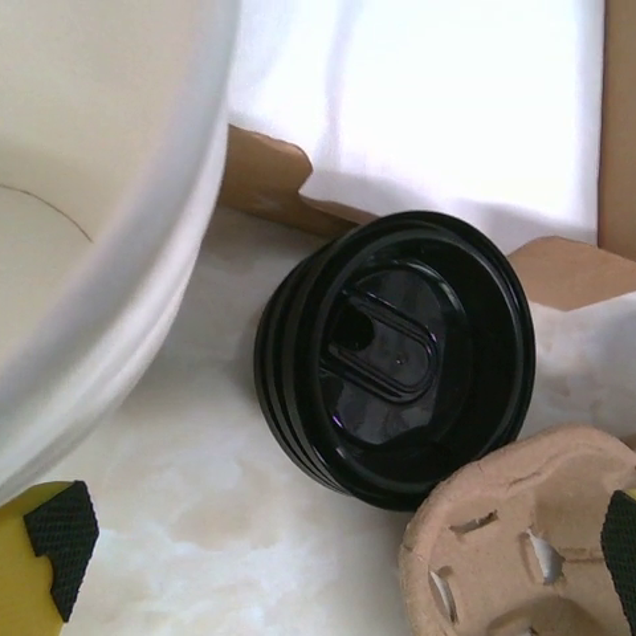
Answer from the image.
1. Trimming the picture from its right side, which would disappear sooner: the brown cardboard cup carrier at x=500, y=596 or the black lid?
the brown cardboard cup carrier
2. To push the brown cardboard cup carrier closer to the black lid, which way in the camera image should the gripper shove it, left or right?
left
